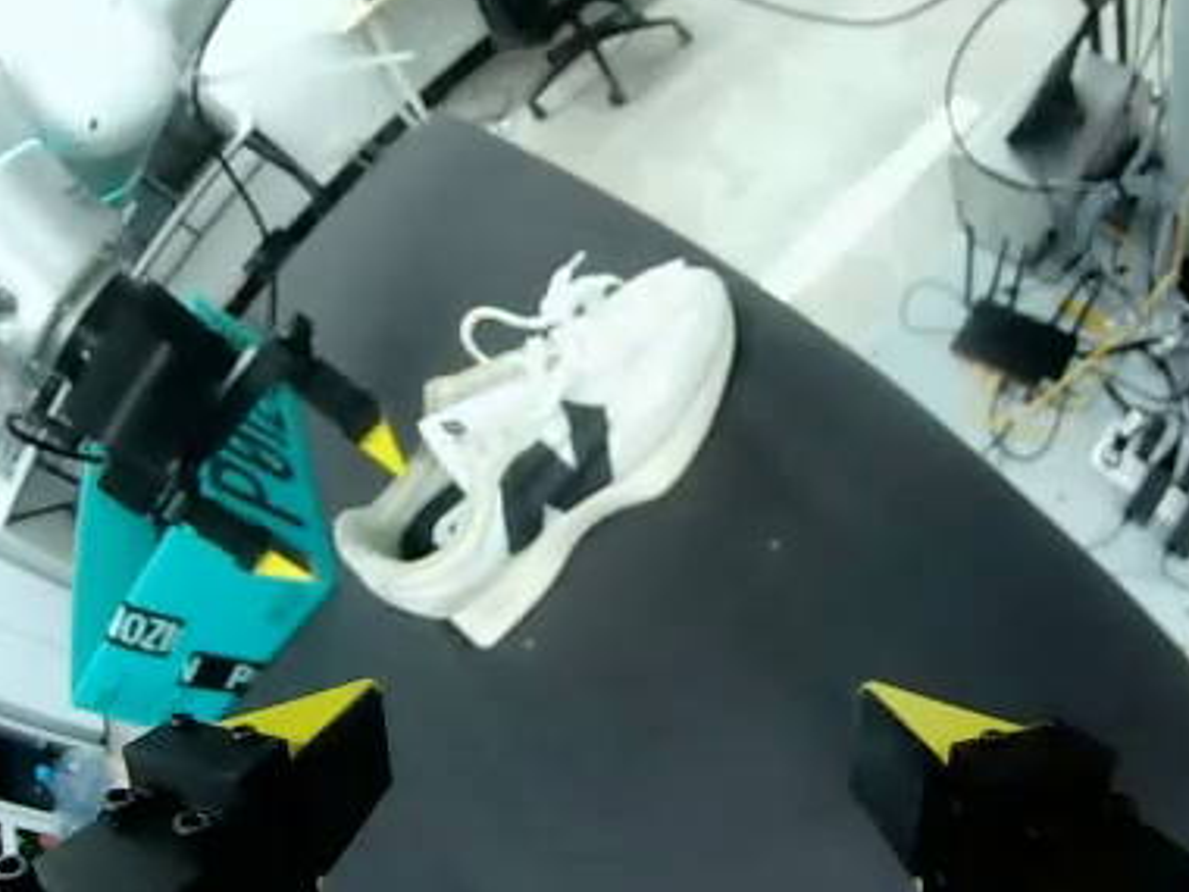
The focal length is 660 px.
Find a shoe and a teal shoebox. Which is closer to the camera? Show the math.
Shoe: at (571, 427), depth ≈ 36.9 cm
Teal shoebox: at (179, 627), depth ≈ 44.8 cm
Depths: 36.9 < 44.8
Closer: shoe
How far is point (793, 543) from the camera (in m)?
0.352
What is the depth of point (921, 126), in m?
1.412
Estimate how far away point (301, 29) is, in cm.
233.3
